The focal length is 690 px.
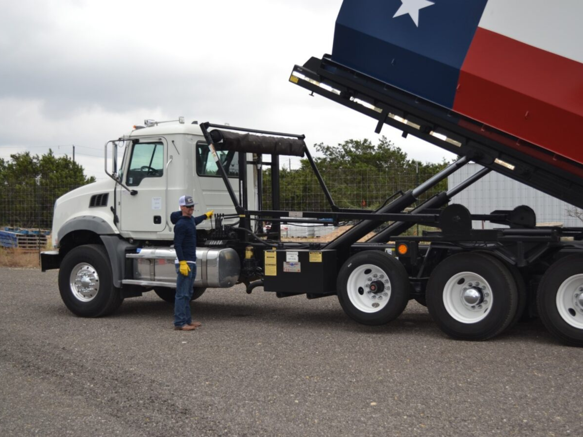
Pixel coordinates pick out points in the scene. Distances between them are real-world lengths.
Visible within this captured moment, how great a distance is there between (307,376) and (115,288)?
4.74 meters

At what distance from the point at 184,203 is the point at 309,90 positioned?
2.24 metres

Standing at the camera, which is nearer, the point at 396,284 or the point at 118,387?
the point at 118,387

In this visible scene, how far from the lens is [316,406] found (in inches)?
219

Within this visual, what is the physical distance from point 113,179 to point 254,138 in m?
2.20

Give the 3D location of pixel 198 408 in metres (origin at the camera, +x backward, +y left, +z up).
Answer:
(-5.54, 0.75, -1.54)

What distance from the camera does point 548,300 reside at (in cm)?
771

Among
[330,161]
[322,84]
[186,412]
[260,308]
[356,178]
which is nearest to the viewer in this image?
[186,412]

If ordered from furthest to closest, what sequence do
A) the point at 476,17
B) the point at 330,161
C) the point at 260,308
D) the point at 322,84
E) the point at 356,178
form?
the point at 330,161 → the point at 356,178 → the point at 260,308 → the point at 322,84 → the point at 476,17

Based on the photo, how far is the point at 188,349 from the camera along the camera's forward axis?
25.9 feet

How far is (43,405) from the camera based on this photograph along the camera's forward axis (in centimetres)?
575

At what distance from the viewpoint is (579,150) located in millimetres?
7242

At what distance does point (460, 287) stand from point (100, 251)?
5.43 meters

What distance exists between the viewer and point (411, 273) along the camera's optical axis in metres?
8.90

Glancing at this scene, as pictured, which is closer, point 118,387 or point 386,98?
point 118,387

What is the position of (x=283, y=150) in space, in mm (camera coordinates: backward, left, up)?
(-10484, 124, 1035)

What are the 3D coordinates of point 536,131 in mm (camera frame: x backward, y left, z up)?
(-7438, -2652, 942)

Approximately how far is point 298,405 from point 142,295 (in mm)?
8270

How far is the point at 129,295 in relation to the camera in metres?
10.6

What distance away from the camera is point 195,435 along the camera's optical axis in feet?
16.1

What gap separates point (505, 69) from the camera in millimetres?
7414

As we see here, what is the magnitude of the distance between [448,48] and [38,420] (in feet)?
18.3

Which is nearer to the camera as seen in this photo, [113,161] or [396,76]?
[396,76]
